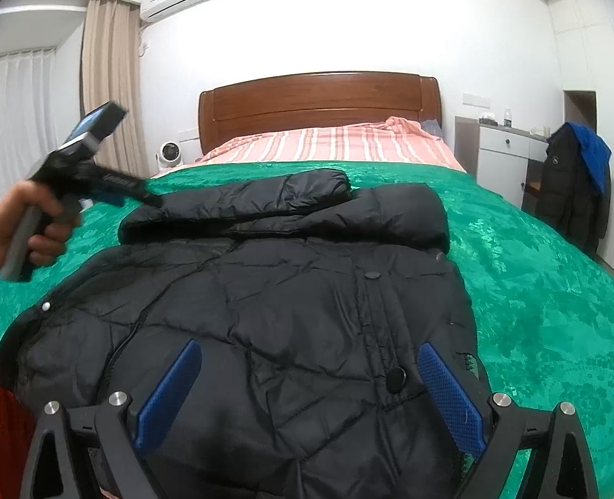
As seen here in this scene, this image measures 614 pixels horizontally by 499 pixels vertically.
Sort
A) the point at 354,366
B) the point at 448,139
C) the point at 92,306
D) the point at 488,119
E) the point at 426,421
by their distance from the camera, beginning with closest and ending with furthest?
1. the point at 426,421
2. the point at 354,366
3. the point at 92,306
4. the point at 488,119
5. the point at 448,139

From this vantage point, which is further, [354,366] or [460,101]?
[460,101]

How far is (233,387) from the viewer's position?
141 mm

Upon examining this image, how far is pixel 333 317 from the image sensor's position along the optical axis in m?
0.200

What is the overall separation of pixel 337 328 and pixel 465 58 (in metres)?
2.697

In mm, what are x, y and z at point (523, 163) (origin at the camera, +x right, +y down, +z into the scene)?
(1658, -690, 1491)

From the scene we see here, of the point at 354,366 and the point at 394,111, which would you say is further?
the point at 394,111

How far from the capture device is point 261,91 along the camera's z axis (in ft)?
6.580

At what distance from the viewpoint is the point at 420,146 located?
1600 mm

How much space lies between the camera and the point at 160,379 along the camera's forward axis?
0.247 feet

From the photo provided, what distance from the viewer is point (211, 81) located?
84.24 inches

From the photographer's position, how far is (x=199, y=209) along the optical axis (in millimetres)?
413

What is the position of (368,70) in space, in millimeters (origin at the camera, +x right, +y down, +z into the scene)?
(518, -1524, 1877)

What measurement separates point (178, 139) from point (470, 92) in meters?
2.890

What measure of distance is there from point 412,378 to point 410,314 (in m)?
0.056

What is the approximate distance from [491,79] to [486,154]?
991 mm

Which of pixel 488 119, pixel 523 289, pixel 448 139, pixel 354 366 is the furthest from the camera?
pixel 448 139

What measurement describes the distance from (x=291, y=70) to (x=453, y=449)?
254.0 centimetres

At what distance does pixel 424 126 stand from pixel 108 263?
2.118 metres

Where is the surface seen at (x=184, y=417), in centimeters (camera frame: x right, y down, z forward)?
(-7.1, 9.5, 12.1)

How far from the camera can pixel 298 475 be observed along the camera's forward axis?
4.09 inches

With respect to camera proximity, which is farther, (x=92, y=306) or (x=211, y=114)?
(x=211, y=114)

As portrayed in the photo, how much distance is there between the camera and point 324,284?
0.770ft
